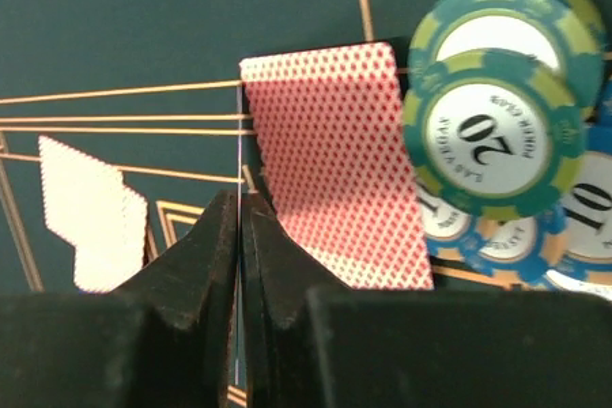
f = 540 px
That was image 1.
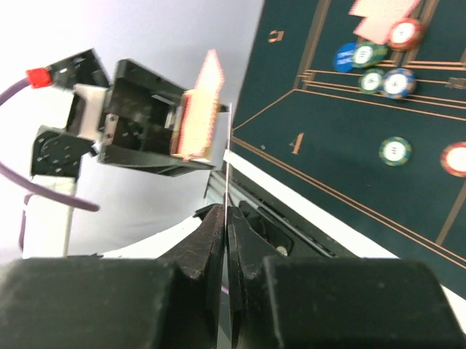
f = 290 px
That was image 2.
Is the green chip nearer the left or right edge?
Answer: Right
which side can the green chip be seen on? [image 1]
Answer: Right
